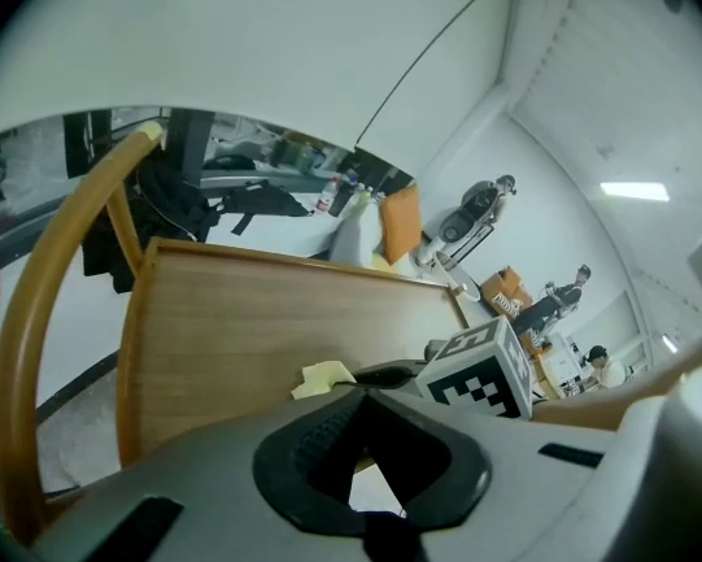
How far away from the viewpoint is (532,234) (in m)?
2.587

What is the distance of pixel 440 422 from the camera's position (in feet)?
0.206

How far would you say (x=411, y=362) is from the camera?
21.0 cm

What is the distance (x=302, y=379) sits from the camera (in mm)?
210

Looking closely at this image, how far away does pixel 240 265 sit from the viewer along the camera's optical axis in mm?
245

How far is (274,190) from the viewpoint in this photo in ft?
2.752

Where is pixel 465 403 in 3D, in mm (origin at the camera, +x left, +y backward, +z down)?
(-76, -105, 81)

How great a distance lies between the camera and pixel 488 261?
3.105m

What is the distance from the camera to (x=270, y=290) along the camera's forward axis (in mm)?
251

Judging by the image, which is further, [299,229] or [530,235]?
[530,235]

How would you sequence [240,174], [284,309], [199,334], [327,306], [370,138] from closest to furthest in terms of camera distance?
[199,334] < [284,309] < [327,306] < [240,174] < [370,138]

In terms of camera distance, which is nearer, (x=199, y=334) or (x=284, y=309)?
(x=199, y=334)

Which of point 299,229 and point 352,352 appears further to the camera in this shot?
point 299,229

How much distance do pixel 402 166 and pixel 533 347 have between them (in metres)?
3.587

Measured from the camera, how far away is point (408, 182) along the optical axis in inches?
95.65

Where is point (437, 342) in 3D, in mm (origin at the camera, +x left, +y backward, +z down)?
(-87, -178, 60)

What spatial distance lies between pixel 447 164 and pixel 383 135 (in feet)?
5.152

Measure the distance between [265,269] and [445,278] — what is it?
1509 mm

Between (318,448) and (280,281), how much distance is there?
0.230m

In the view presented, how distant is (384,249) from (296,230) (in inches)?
29.72

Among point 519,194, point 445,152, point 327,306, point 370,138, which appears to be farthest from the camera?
point 519,194

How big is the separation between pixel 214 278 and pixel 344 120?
97.9 cm

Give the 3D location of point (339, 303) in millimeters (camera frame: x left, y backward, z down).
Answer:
(18, -300, 34)
